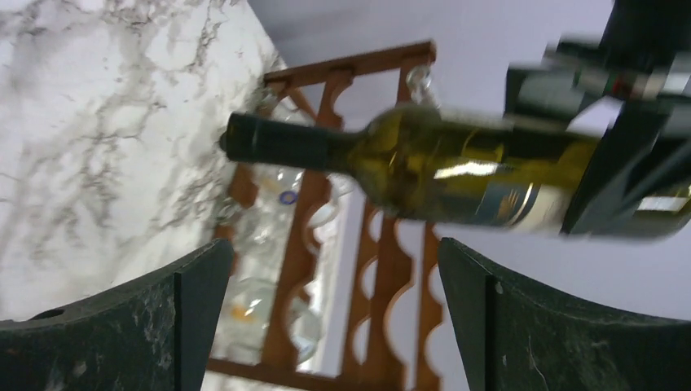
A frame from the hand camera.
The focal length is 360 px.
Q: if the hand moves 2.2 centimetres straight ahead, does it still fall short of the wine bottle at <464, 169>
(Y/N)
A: Y.
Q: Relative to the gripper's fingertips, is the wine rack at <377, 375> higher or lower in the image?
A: In the image, the wine rack at <377, 375> appears lower than the gripper's fingertips.
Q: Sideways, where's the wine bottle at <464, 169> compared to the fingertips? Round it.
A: To be in line with the wine bottle at <464, 169>, the fingertips should slide 7 centimetres right.
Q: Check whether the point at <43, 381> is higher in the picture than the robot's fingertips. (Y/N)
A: N.
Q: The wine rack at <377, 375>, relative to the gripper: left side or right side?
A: The side of the gripper that the wine rack is on is the right.
